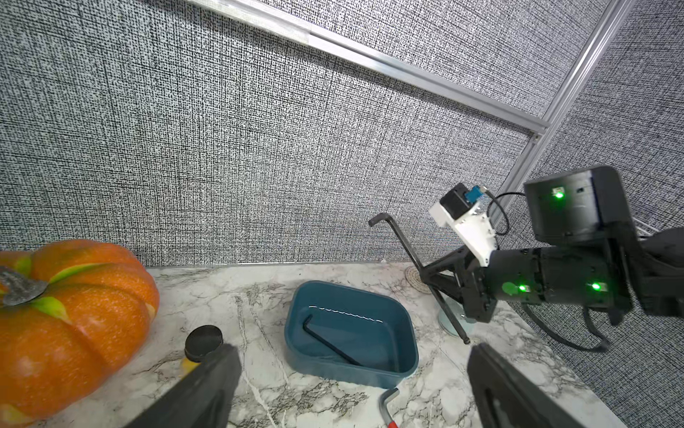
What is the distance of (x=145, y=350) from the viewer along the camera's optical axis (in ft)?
1.25

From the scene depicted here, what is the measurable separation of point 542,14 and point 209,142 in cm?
79.5

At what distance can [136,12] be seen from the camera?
36.4 cm

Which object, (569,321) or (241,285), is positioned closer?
(241,285)

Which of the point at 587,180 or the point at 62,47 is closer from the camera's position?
the point at 587,180

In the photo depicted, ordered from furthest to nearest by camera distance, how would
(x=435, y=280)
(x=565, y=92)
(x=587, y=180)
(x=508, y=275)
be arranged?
(x=565, y=92) > (x=435, y=280) > (x=508, y=275) > (x=587, y=180)

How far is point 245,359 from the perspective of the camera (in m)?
0.41

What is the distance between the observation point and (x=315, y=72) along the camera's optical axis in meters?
0.47

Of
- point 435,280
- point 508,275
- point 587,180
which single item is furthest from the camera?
point 435,280

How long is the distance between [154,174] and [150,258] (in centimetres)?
17.7

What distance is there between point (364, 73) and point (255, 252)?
1.502 feet

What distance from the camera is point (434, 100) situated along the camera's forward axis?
579 mm

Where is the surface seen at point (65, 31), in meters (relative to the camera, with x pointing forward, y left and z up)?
(0.353, 0.385, 0.238)

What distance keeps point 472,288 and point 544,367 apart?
496 millimetres

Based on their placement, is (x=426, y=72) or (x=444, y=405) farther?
(x=426, y=72)

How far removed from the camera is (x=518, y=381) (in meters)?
0.07

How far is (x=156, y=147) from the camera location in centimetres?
45.1

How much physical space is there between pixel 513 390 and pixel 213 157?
538 millimetres

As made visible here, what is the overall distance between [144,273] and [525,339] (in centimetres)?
83.8

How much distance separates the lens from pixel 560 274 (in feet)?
0.73

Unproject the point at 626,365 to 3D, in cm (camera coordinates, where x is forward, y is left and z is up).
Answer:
(51.6, -64.1, -31.9)

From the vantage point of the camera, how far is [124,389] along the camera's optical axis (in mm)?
338

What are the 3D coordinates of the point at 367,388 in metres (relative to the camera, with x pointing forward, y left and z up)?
(0.414, -0.045, -0.284)
